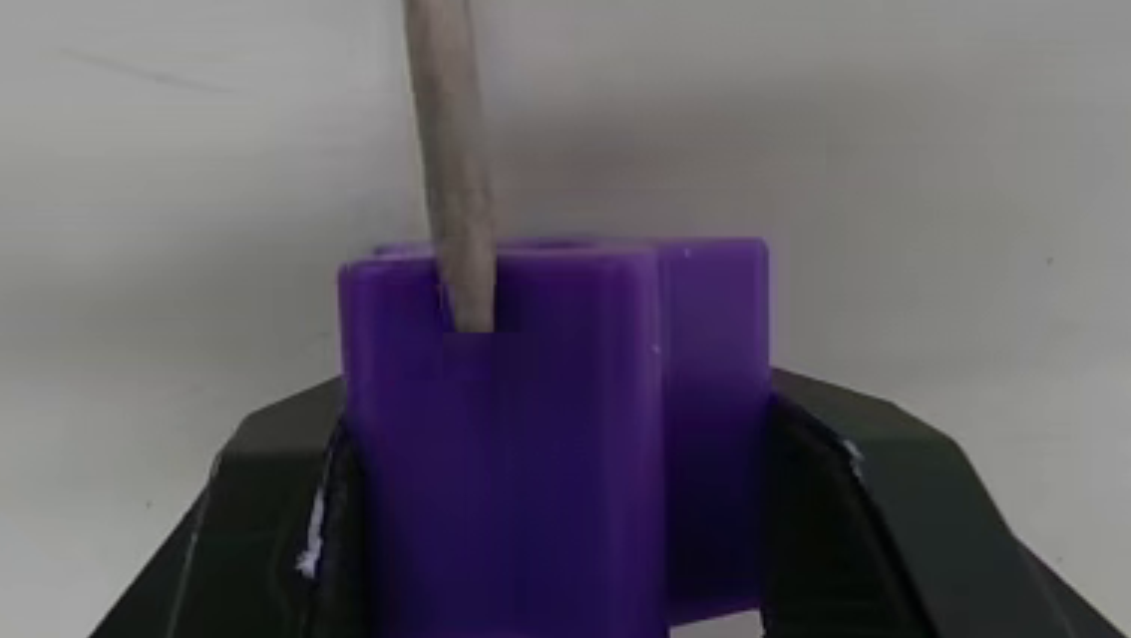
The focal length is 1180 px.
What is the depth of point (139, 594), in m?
0.07
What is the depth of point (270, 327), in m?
0.11
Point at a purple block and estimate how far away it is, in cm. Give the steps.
Position in the image: (558, 459)
Opposite edges: (365, 471), (757, 464)
Size in the image = sqrt((757 - 365)**2 + (471 - 464)**2) = 392 px
True size ~ 2.9 cm
Depth = focal length * true size / size in the image = 1180 * 2.9 / 392 = 8.7 cm
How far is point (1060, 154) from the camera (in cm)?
11.0
